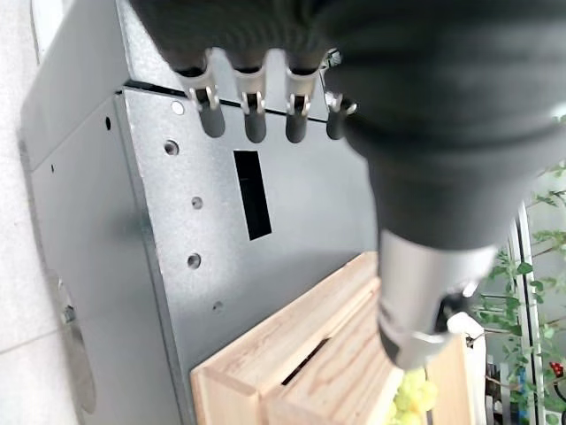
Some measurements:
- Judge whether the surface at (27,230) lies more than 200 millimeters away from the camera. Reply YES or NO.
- YES.
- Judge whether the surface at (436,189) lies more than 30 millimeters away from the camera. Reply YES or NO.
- YES.
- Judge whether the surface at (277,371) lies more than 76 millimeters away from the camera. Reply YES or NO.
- YES.
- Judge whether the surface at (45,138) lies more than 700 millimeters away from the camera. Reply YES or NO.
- NO.
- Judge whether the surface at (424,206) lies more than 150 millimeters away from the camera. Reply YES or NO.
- NO.
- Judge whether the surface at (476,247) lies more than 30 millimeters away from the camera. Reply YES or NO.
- YES.
